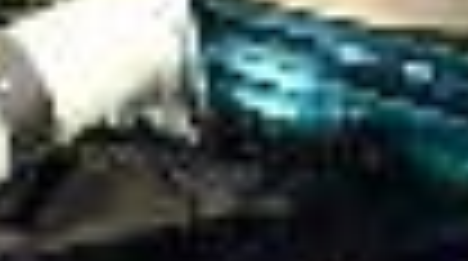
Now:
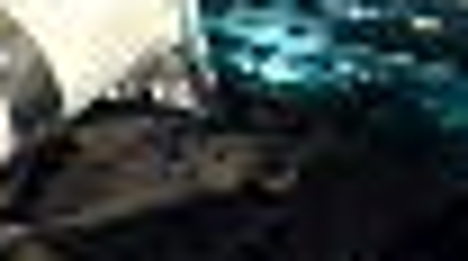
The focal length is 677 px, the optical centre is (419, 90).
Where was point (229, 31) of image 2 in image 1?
[228, 65]
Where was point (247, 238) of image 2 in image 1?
out of view
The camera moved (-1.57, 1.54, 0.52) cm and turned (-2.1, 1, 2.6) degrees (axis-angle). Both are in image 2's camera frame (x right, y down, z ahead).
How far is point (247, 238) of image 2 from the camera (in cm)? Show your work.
Same point in image 1: out of view, so can't triangulate
Depth ≈ 35.5 cm
